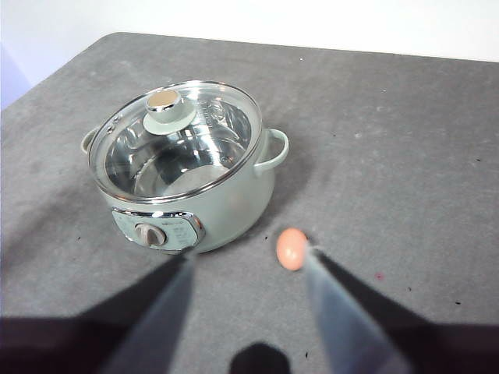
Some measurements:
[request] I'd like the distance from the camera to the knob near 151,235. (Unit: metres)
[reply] Around 0.426 metres.
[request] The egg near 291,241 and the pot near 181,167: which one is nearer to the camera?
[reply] The egg, by the look of it.
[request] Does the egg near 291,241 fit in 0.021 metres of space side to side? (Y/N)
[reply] N
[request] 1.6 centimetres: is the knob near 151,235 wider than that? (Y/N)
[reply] Y
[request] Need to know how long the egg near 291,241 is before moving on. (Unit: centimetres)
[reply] That's around 5.4 centimetres.
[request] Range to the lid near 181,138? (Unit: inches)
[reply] About 21.6 inches from the camera.
